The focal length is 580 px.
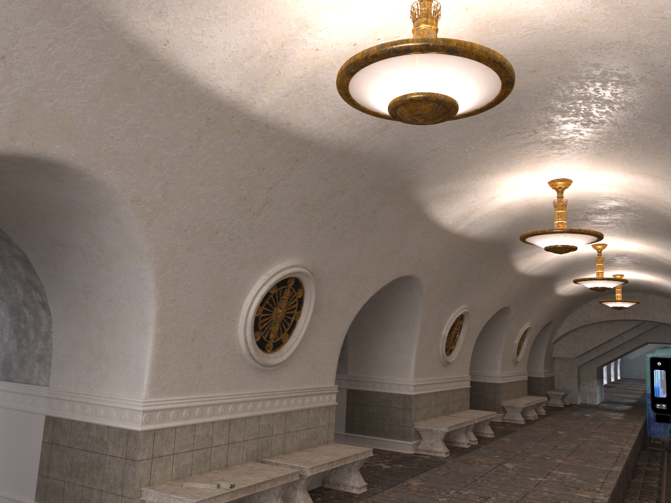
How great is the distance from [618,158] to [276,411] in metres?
4.69

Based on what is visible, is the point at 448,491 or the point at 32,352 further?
the point at 448,491

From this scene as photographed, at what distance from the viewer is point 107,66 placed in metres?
3.51

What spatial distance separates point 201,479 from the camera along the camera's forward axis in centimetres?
527

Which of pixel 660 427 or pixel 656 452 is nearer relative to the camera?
pixel 660 427

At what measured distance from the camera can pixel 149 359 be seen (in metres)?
4.98

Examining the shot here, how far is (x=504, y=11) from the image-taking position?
3.84 m

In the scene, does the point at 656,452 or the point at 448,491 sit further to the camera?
the point at 656,452

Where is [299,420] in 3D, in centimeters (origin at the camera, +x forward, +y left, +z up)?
(696, 44, -203)

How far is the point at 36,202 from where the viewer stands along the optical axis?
4613 millimetres

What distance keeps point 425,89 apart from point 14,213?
373 centimetres

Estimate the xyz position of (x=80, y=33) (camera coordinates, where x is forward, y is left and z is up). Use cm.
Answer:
(326, 143, 123)

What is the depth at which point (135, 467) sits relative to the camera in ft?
15.9

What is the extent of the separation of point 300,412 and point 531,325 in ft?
37.6

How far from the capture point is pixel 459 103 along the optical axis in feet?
10.7

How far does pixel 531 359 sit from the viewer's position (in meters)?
20.6

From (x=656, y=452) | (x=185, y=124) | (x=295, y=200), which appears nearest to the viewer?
(x=185, y=124)

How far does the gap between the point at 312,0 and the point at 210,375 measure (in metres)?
3.57

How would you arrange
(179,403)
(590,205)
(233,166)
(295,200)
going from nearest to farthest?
(233,166)
(179,403)
(295,200)
(590,205)

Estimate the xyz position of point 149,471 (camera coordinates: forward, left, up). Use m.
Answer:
(4.95, 1.59, -1.87)

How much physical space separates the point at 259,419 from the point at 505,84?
450cm

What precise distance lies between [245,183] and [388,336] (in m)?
5.95

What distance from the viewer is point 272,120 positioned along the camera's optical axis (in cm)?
465
